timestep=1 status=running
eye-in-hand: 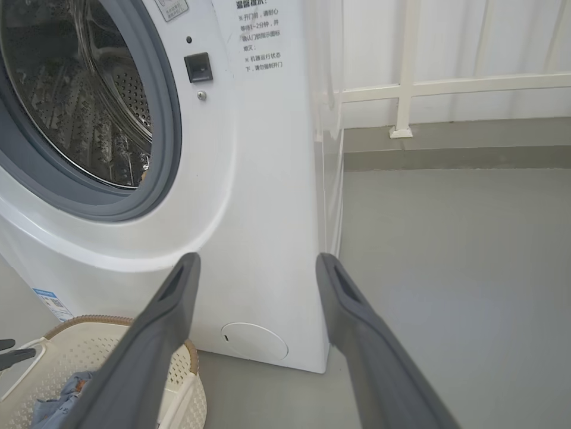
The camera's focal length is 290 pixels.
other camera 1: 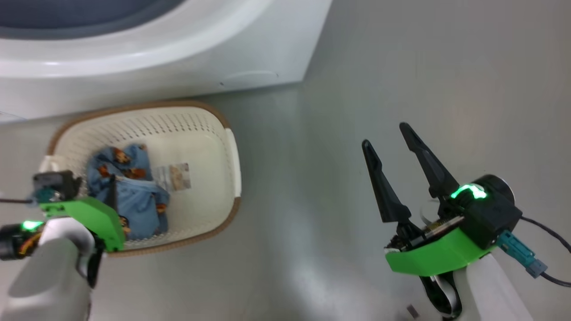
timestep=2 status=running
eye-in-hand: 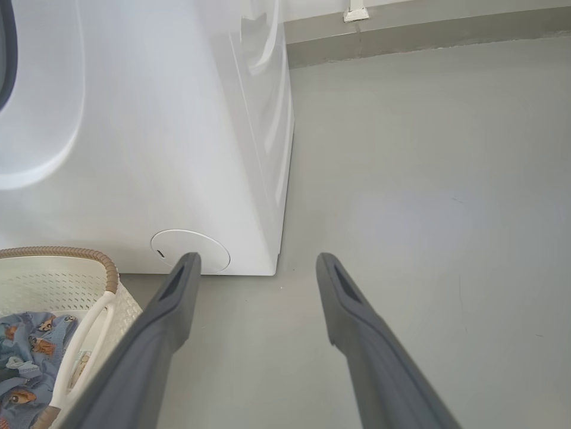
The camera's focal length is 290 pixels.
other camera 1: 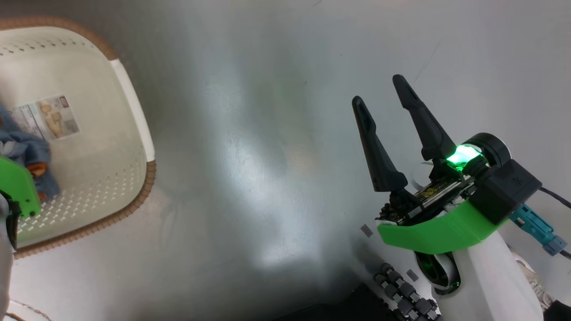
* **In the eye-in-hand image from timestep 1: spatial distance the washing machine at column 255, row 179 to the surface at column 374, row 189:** 724 millimetres
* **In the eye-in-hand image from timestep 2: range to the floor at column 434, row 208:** 471 millimetres
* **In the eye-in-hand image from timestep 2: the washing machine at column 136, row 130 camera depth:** 229 millimetres
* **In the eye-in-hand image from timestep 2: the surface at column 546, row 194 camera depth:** 460 millimetres
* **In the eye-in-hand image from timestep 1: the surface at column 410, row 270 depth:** 640 millimetres
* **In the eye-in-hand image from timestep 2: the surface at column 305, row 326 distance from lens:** 371 millimetres
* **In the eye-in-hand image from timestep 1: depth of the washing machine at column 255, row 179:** 268 millimetres
